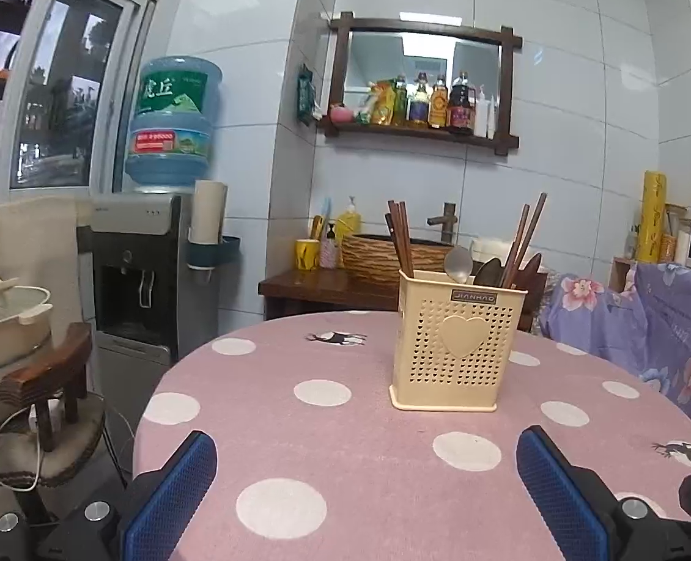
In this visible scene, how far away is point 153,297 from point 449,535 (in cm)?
95.8

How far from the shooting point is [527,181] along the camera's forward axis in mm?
1329

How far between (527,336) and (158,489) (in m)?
0.821

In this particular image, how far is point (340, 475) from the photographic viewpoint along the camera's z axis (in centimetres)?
29.7

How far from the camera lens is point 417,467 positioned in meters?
0.312

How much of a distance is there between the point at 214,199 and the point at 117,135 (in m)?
0.507

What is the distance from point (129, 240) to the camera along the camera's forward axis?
2.971ft

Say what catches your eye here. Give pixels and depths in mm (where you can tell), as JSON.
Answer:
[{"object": "water dispenser", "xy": [139, 269]}, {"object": "sink counter", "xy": [335, 288], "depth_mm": 1078}, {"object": "cream perforated utensil holder", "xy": [454, 343], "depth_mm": 403}, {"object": "round pink polka-dot table", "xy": [365, 465], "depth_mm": 313}, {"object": "wooden stool", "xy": [54, 367], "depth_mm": 386}, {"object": "metal spoon", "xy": [455, 265], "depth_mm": 424}]

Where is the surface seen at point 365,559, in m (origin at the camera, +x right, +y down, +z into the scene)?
(0.012, 0.187, 0.202)

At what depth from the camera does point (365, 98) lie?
135.1cm

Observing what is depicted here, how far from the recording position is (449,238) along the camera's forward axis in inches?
52.77

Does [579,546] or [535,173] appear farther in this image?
[535,173]

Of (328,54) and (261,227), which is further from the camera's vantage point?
(328,54)

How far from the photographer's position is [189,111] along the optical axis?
0.920 metres

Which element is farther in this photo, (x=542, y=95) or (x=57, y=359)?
(x=542, y=95)

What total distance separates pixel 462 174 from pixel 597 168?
23.44 inches

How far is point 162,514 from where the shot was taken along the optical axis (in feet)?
0.228

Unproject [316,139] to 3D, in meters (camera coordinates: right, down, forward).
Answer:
(-0.122, -0.580, 1.462)
